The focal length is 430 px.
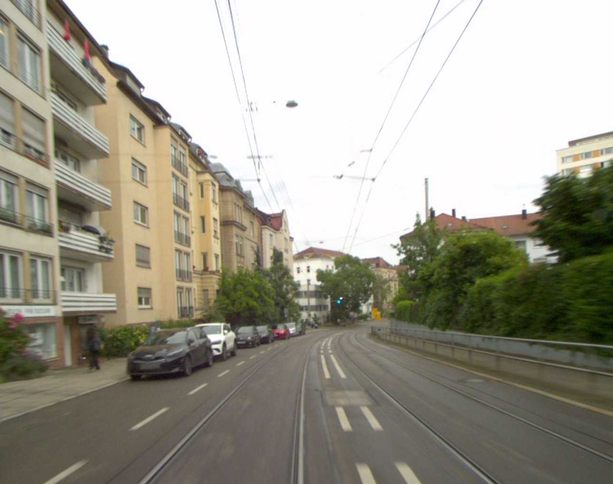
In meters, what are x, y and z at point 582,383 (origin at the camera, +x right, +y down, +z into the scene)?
(5.84, 3.06, 9.28)

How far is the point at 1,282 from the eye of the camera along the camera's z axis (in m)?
14.2

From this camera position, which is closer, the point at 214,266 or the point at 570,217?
the point at 570,217

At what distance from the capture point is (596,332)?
11.1m

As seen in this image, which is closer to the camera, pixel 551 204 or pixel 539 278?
pixel 551 204

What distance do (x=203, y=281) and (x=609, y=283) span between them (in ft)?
114

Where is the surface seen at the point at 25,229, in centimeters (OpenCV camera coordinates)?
(-1040, -47, 1541)

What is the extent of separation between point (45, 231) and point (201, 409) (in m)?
12.9

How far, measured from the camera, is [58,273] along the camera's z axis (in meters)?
17.0

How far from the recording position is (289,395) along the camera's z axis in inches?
339

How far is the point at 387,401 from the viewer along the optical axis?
7.86 meters

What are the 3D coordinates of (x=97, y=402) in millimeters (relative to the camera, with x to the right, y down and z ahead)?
(-4813, 3615, 8980)

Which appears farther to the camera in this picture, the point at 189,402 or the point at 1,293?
the point at 1,293

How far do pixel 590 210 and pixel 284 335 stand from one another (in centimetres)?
2979

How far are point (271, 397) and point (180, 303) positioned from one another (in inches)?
989

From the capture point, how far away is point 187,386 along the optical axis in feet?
34.7

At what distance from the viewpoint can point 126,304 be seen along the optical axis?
25547mm

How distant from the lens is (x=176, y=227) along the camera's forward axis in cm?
3228

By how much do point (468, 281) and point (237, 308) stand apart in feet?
75.5

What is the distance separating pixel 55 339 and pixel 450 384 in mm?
14987

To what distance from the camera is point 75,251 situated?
20.6 metres

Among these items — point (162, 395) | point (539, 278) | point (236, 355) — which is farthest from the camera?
point (236, 355)

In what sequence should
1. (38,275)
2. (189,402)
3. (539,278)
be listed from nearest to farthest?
(189,402)
(539,278)
(38,275)
